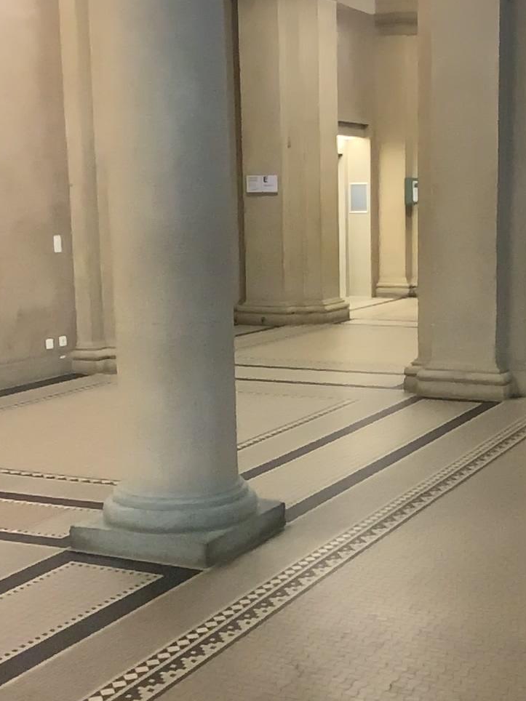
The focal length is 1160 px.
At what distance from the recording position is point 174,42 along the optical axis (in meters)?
5.01

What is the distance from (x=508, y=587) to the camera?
445cm

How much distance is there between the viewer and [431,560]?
15.9 feet

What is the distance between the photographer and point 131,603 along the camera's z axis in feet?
14.7

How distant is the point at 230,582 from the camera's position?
185 inches

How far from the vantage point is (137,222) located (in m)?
4.99

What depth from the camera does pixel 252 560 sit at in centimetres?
495
